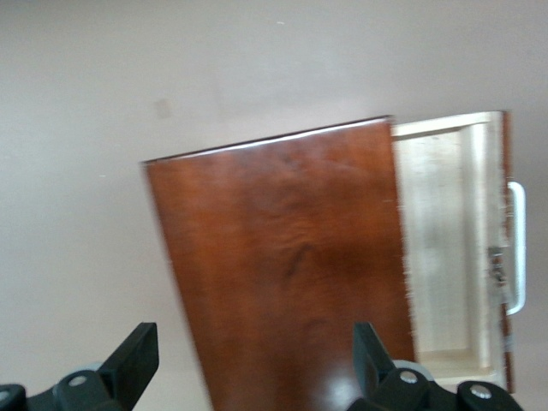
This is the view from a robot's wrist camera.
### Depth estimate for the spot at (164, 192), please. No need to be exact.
It's about 14 in away.

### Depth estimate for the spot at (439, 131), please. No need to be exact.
It's about 15 in away.

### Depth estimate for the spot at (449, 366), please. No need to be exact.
It's about 17 in away.

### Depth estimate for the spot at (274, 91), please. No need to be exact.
It's about 20 in away.

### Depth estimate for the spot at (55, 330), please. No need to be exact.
It's about 27 in away.

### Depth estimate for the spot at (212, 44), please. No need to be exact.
It's about 20 in away.

